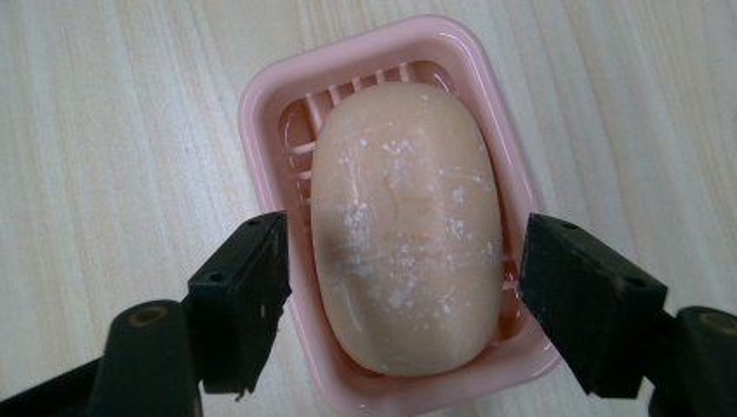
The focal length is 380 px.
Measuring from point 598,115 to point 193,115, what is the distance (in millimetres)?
167

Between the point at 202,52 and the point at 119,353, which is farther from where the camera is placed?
the point at 202,52

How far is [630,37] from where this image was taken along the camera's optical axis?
0.499ft

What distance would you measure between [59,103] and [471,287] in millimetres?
186

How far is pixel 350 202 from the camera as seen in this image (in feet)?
0.36

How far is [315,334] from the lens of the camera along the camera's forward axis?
118mm

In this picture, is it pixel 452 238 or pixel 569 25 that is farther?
pixel 569 25

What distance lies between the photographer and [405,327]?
0.11 m

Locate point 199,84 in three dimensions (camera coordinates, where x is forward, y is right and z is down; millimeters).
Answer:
(161, -72, -53)

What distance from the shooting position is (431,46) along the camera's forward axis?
12.5cm

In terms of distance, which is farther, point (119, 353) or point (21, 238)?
point (21, 238)

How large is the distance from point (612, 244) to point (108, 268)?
20.7cm

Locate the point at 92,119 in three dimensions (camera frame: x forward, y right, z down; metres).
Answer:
(0.162, -0.119, -0.039)

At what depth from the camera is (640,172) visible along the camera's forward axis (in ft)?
0.49

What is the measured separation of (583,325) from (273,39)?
0.502 ft

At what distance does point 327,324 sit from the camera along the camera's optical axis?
0.12 metres

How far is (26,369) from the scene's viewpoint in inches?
6.18

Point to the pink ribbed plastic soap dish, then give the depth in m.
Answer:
(261,105), 0.124 m
